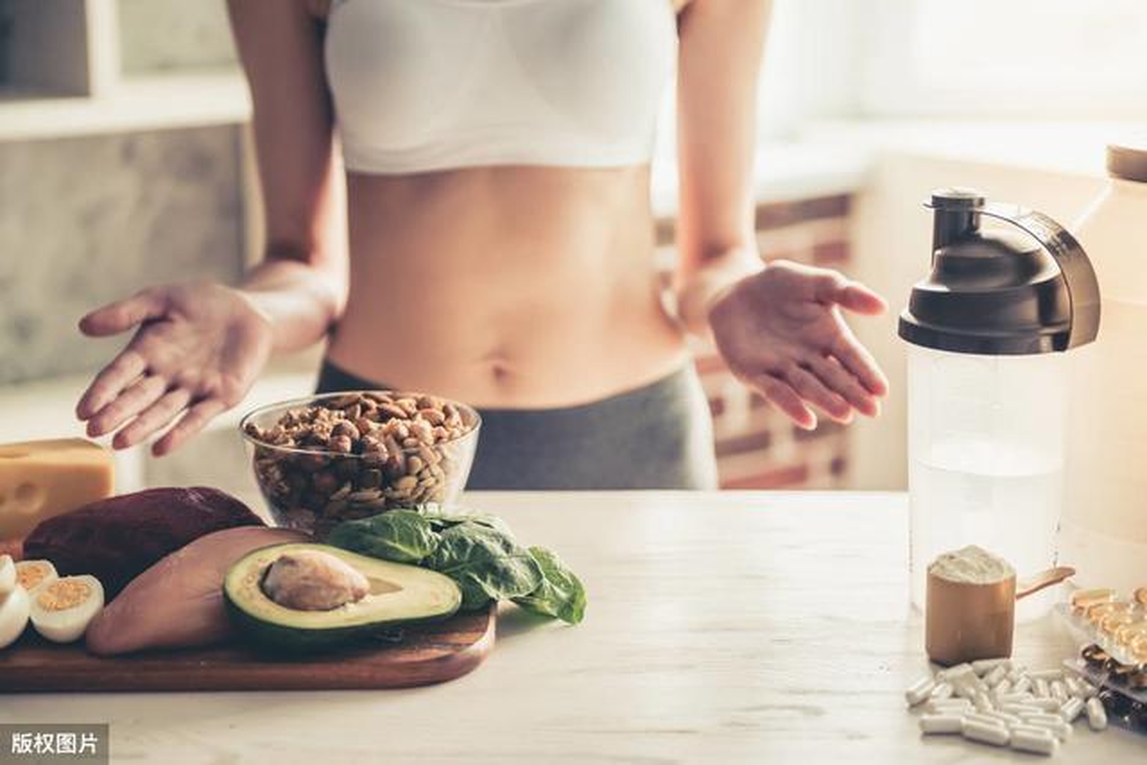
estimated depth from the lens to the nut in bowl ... 1.21 m.
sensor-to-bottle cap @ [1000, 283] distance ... 1.18 m.
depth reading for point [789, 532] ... 1.35 m.
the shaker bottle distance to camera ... 1.24 m.
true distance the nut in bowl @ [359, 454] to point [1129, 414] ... 0.40 m.
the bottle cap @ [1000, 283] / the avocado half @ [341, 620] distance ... 0.36 m.
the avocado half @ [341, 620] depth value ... 1.13 m.
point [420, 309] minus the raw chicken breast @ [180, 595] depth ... 0.42 m.
